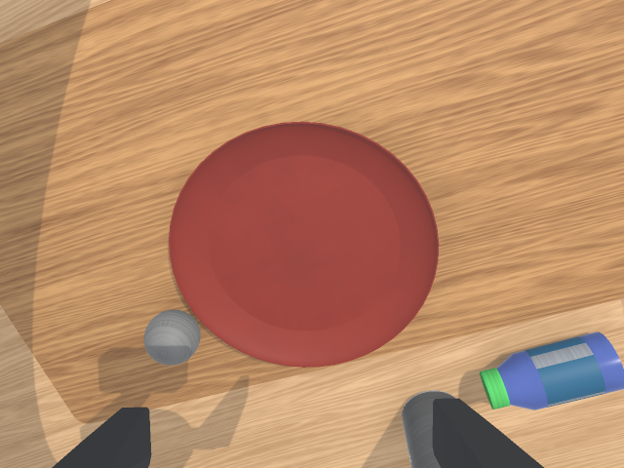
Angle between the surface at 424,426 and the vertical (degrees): 0 degrees
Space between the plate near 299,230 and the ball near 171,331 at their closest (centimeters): 0.5 cm
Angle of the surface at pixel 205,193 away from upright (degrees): 67 degrees
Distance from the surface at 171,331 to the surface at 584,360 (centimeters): 30.9 cm
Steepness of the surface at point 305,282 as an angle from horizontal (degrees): 0 degrees
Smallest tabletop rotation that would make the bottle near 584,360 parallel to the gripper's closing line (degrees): 20 degrees
